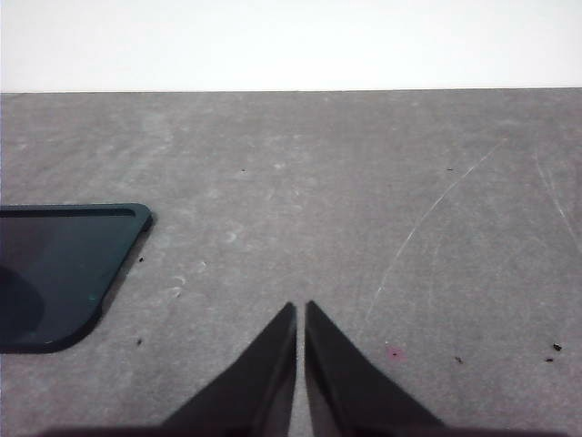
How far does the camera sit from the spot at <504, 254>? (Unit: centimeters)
I'd estimate 32.6 cm.
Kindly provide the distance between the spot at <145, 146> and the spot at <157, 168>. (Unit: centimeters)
7.0 cm
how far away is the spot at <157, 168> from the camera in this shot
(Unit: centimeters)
The spot at <157, 168> sits about 46.1 cm away.
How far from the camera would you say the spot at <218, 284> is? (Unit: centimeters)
Estimated at 30.2 cm.
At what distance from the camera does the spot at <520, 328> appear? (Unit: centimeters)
Approximately 26.3 cm.
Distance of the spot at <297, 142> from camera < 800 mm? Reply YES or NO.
YES.
